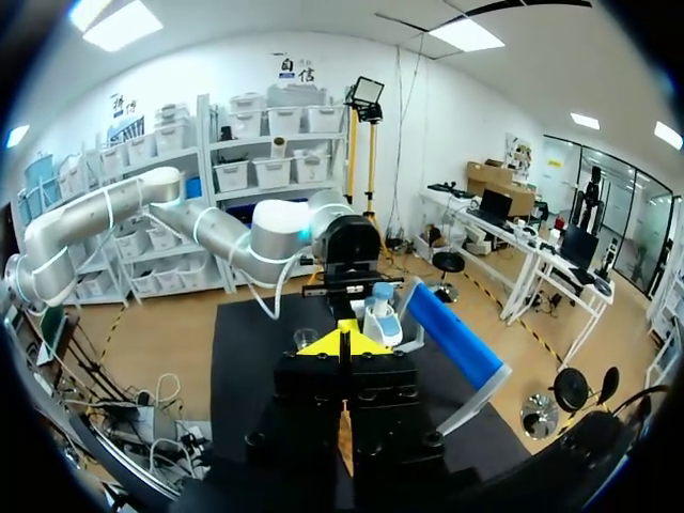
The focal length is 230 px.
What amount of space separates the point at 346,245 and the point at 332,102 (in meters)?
2.309

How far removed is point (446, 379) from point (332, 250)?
1.696ft

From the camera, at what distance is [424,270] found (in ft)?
7.975

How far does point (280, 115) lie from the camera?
1.503m

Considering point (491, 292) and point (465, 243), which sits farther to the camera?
point (465, 243)

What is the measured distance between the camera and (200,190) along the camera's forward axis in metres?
1.540

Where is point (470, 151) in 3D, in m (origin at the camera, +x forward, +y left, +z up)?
(2.838, -1.898, 1.520)

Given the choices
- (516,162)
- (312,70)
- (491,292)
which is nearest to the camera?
(312,70)

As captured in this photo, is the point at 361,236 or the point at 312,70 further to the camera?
the point at 312,70

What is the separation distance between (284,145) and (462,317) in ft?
6.574

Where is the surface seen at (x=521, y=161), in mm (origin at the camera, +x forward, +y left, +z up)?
(3316, -3556, 1808)

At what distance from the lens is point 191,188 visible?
4.923ft

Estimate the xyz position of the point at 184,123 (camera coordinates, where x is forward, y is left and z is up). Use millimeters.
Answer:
(1284, 1351, 1056)

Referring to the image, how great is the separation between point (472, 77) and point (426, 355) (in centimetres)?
378.4

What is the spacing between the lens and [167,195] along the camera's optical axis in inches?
17.05

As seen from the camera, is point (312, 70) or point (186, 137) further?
point (312, 70)

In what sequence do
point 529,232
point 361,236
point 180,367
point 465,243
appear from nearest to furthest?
1. point 361,236
2. point 180,367
3. point 529,232
4. point 465,243

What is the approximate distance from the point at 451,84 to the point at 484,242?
2279 millimetres

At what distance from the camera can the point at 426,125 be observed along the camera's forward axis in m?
2.444

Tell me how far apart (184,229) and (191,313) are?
1.703 m

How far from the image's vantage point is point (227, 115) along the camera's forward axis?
1.695m

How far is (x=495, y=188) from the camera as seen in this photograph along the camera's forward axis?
2658 millimetres

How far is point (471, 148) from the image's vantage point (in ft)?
9.222
